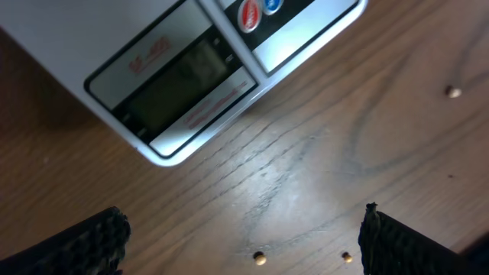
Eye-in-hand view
- distance from fingertips to the white rounded-rectangular digital scale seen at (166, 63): 3 inches.
- the display seen at (180, 87) distance (gripper tips): 3 inches.
